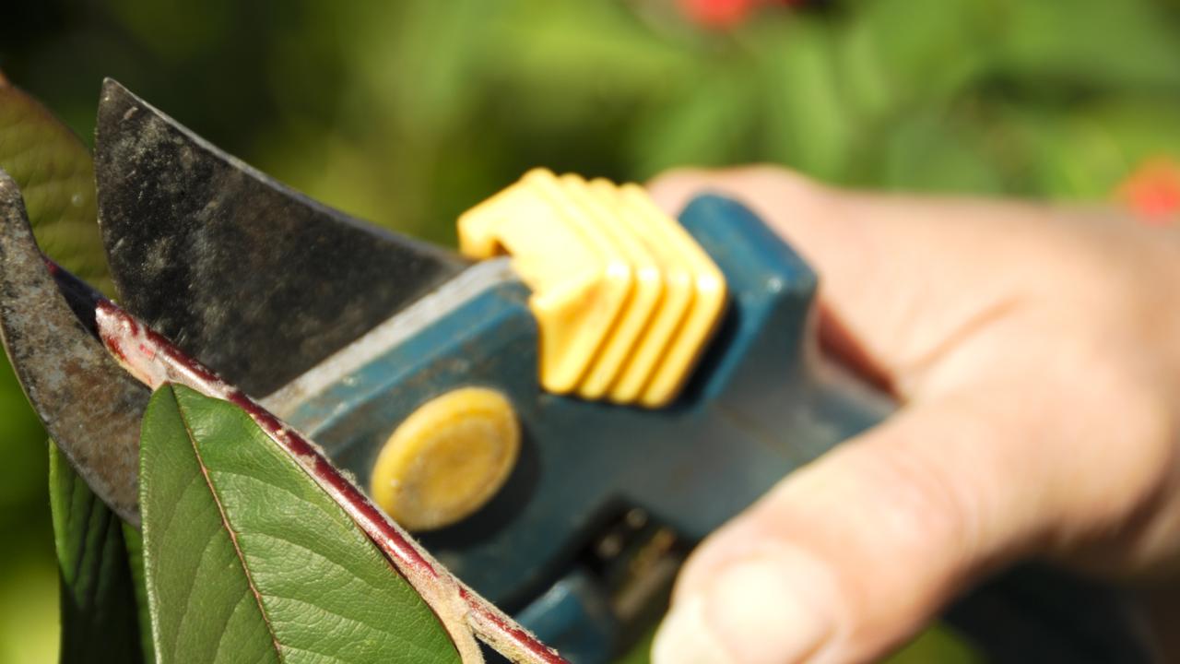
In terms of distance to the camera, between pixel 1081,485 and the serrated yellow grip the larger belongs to pixel 1081,485.
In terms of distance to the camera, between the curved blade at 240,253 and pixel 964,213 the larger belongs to pixel 964,213.
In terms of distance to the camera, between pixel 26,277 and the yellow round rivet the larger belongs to the yellow round rivet.
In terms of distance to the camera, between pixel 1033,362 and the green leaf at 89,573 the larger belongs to pixel 1033,362.
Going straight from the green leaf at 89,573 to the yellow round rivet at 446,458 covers 42 mm.
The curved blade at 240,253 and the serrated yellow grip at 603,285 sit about 40 mm from each other.
